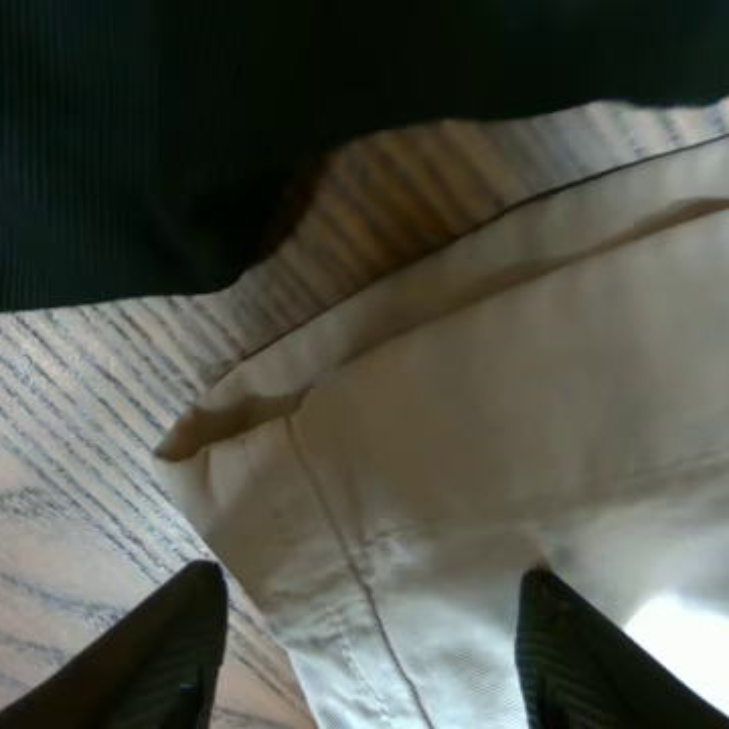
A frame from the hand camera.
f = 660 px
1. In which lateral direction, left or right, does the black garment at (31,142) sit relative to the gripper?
left
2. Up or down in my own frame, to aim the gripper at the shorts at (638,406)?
up
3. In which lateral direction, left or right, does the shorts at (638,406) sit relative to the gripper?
right
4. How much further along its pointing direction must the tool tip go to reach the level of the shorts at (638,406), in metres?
0.008 metres
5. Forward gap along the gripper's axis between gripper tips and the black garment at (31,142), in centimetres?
0.8 centimetres
